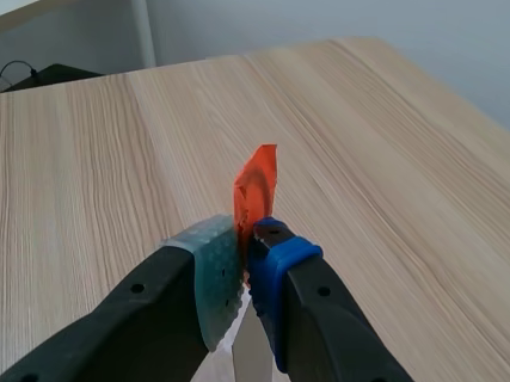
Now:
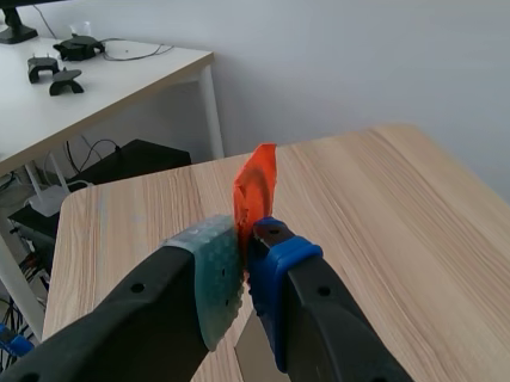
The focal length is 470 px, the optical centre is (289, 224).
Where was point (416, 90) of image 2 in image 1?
[375, 7]
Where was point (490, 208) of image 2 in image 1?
[467, 120]
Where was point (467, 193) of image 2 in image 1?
[442, 105]
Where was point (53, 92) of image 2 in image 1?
out of view
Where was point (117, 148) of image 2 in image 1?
[33, 72]
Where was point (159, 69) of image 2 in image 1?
out of view
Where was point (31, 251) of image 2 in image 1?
out of view
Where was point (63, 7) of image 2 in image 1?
out of view
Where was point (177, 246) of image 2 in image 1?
on the gripper
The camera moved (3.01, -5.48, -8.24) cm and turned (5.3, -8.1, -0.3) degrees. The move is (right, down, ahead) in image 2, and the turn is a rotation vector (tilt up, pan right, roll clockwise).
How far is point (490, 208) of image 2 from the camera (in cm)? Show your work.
Match in image 1: (467, 120)
Lens distortion: small
With the camera's turn undone = (467, 120) rotated by (-5.3, 8.1, 0.3) degrees = (545, 161)
Disparity in x = 545 − 490 = 55 px
Pixels from centre = 545 − 289 = 256 px
Depth = (focal length × move right − pixels from centre × move ahead) / disparity = (470 × 3.01 − 256 × (-8.24)) / 55 = (1414.7 − (-2109.44)) / 55 = 3524.14 / 55 = 64.1 cm
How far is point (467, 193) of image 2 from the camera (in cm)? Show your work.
Match in image 1: (442, 105)
Lens distortion: small
With the camera's turn undone = (442, 105) rotated by (-5.3, 8.1, 0.3) degrees = (516, 146)
Disparity in x = 516 − 467 = 49 px
Pixels from centre = 516 − 289 = 227 px
Depth = (focal length × move right − pixels from centre × move ahead) / disparity = (470 × 3.01 − 227 × (-8.24)) / 49 = (1414.7 − (-1870.48)) / 49 = 3285.18 / 49 = 67.0 cm
